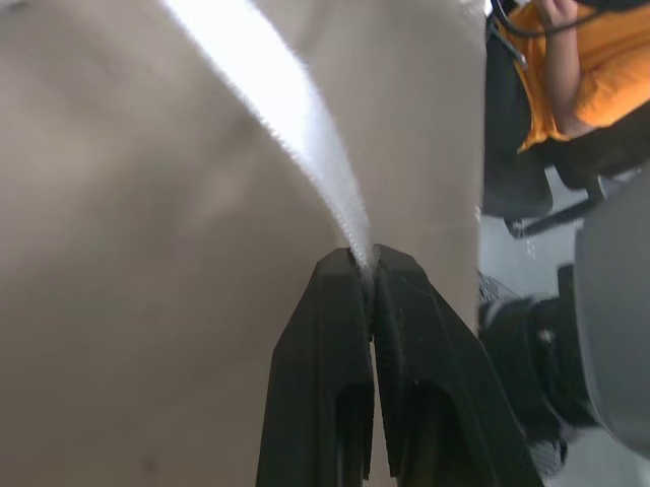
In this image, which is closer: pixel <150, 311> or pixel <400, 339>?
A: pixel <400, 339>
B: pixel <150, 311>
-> A
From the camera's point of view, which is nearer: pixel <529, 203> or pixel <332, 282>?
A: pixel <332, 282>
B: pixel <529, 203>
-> A
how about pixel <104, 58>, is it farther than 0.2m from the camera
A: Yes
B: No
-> B
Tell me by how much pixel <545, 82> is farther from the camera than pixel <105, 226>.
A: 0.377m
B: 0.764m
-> B
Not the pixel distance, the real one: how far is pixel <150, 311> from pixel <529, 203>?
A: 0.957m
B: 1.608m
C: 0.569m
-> A
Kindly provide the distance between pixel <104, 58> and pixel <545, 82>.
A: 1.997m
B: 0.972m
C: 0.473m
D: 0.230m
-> B
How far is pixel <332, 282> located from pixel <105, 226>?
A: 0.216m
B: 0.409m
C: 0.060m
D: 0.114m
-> C
